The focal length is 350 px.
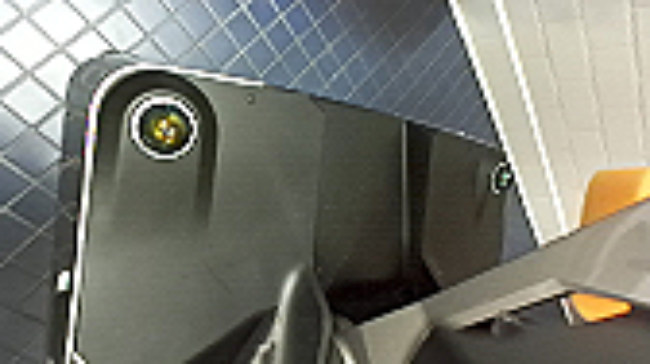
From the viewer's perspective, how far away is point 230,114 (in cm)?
32.7

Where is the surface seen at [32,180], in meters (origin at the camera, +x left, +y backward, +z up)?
(0.403, -0.482, 0.016)

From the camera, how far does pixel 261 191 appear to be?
354 millimetres

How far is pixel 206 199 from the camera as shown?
0.32m

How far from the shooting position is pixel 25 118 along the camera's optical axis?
1.537 feet

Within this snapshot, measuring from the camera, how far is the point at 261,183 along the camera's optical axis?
35.3 centimetres

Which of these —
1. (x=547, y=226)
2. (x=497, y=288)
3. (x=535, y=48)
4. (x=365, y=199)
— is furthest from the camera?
(x=547, y=226)

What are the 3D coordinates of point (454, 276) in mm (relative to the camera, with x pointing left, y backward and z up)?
(-217, -559, -138)

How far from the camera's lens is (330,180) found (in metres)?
0.44

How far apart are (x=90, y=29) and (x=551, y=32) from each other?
2.727ft

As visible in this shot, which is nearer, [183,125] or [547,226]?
[183,125]

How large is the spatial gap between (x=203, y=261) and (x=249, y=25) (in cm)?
45.3

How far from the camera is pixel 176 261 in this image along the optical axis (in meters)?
0.31

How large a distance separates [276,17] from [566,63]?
24.00 inches

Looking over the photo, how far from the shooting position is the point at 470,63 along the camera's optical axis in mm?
925

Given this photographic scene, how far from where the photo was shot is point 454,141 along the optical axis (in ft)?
1.71

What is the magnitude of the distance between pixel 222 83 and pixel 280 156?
91 millimetres

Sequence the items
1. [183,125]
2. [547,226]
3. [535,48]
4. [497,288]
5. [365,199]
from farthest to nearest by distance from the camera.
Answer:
1. [547,226]
2. [535,48]
3. [365,199]
4. [183,125]
5. [497,288]

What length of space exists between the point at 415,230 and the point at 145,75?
0.40 m

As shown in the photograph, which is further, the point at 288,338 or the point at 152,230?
the point at 288,338

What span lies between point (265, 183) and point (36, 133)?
0.36m

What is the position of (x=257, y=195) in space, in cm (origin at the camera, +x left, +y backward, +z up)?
(6.4, -35.2, -0.4)

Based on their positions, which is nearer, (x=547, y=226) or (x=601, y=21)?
(x=601, y=21)
